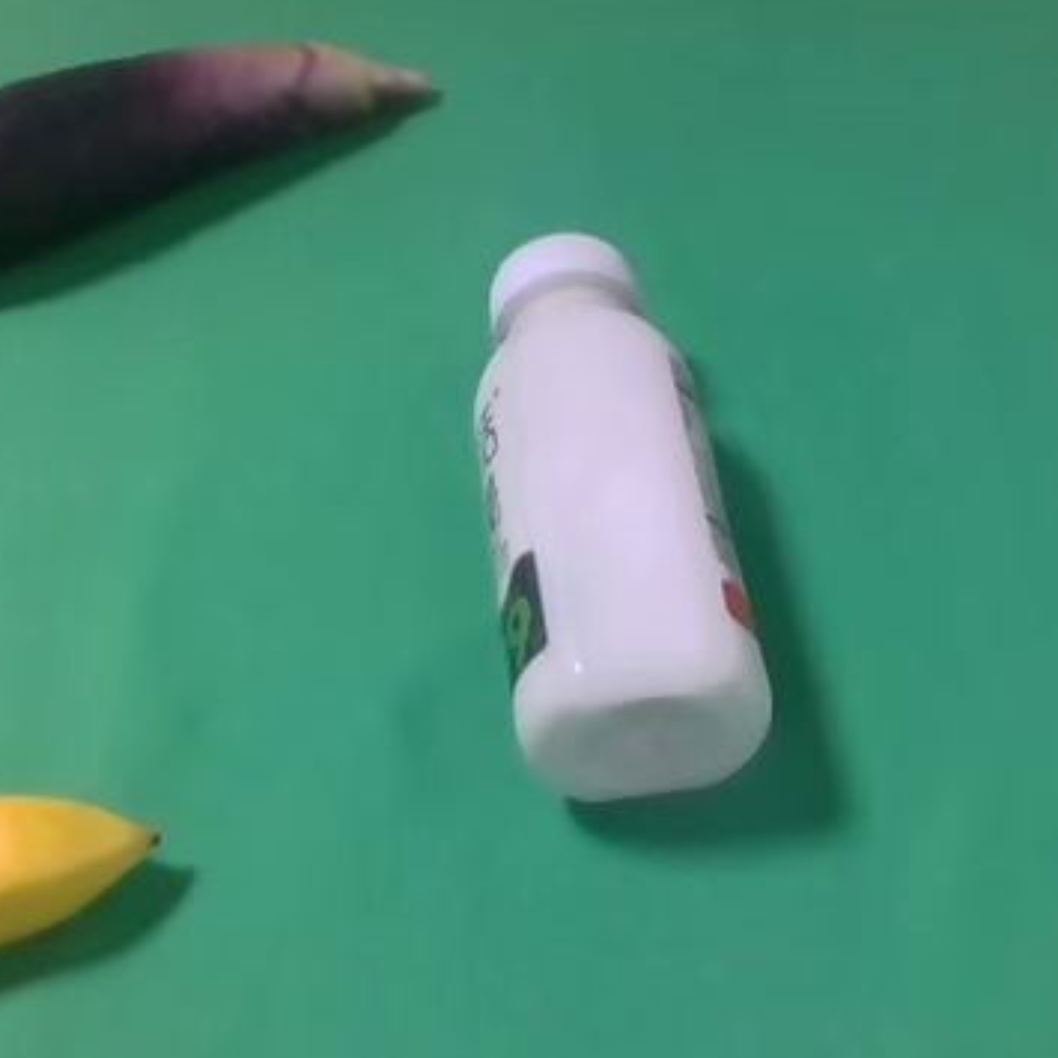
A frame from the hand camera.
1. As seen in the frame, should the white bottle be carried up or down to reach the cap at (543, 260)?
up
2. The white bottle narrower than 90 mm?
yes
